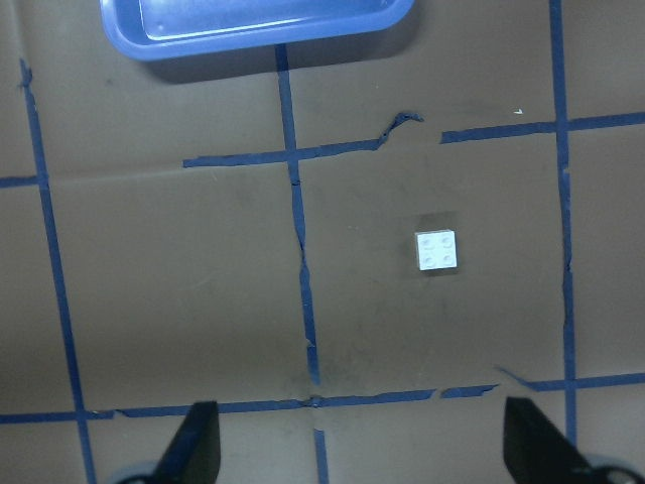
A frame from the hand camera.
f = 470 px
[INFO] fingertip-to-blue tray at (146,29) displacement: Left by 6.8 inches / up by 8.6 inches / forward by 11.2 inches.
